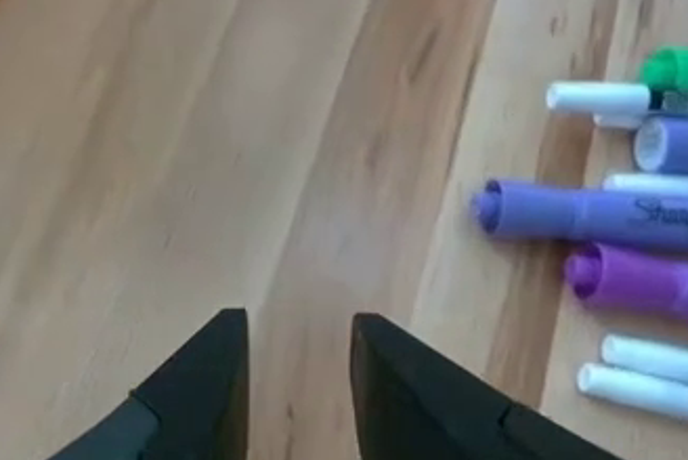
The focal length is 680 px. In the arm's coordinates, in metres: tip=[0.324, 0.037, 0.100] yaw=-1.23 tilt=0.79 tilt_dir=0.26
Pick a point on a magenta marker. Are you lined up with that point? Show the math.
Magenta marker: at (619, 278)
Going straight down, the gripper lands at: (264, 434)
Offset right in the picture ~ 0.106 m
Offset up in the picture ~ 0.043 m
Picture right, in the arm's axes = (cos(yaw), sin(yaw)) = (cos(-1.23), sin(-1.23)) = (0.334, -0.942)
Picture up, in the arm's axes = (-sin(yaw), cos(yaw)) = (0.942, 0.334)
Move = offset right * picture right + offset up * picture up = 0.106 * (0.334, -0.942) + 0.043 * (0.942, 0.334) = (0.076, -0.085) m
Goal = tip + move = (0.324, 0.037) + (0.076, -0.085) = (0.400, -0.048) m
Distance to move = sqrt(0.076**2 + (-0.085)**2) = 0.114 m
Lined up (within 0.02 m)? 0.114 >= 0.02, so no
